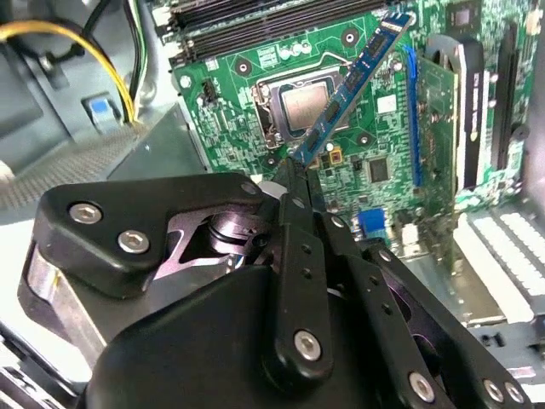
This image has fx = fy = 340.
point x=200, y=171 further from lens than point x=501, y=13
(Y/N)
Y.
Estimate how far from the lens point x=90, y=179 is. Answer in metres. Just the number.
0.164
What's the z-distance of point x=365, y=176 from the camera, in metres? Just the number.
0.280
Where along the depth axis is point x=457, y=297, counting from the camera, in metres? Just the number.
0.227
